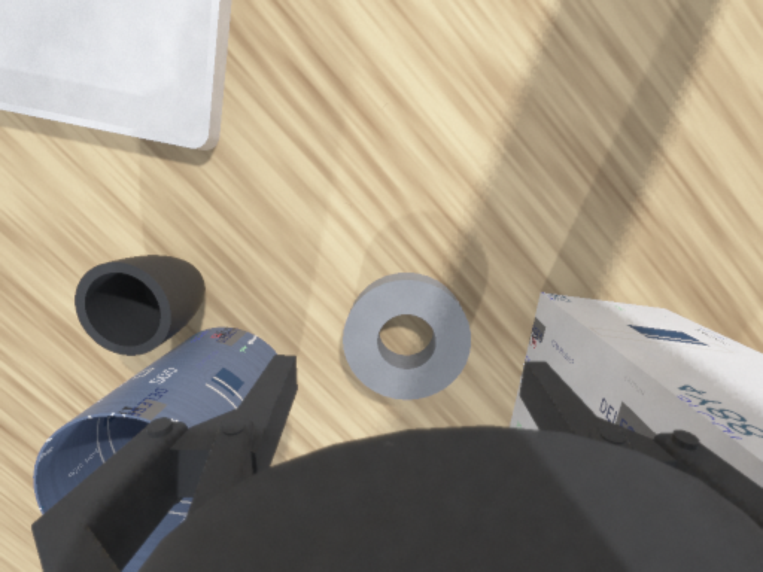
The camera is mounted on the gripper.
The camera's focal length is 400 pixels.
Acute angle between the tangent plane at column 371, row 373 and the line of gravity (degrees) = 90
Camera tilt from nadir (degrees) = 14
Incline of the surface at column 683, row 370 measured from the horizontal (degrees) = 90
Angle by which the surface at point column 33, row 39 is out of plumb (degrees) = 90
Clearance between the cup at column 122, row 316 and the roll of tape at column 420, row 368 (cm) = 8.0
